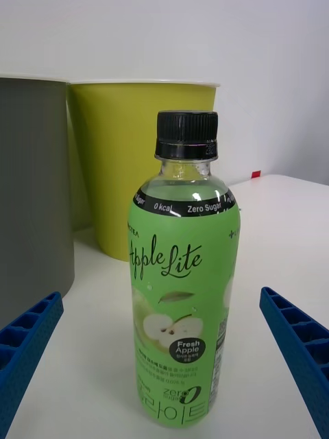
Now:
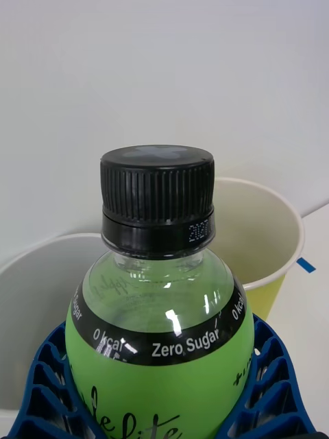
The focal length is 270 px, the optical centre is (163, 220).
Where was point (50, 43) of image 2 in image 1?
out of view
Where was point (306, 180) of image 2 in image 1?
[227, 143]
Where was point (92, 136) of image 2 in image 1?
out of view
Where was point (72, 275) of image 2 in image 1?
out of view
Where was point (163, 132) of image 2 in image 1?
[96, 16]
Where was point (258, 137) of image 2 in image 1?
[182, 70]
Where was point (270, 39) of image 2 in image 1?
out of view
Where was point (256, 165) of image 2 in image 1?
hidden
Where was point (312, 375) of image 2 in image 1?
[245, 263]
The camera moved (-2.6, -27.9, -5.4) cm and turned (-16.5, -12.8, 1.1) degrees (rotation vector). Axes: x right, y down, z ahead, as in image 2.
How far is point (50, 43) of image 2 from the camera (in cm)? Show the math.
Match in image 1: out of view, so can't triangulate
Depth ≈ 25.5 cm
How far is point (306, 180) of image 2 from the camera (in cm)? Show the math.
Match in image 1: (227, 143)
Lens distortion: small
Corrected for the turn = (227, 143) rotated by (16.5, 12.8, -1.1) degrees = (309, 33)
Parallax in y = 33 - 180 = -147 px
Pixels from centre = 33 - 220 = -187 px
Depth = (focal length * move down - pixels from centre * move ahead) / parallax = (270 * (-27.9) - (-187) * (-5.4)) / (-147) = (-7533 - 1009.8) / (-147) = -8542.8 / (-147) = 58.1 cm
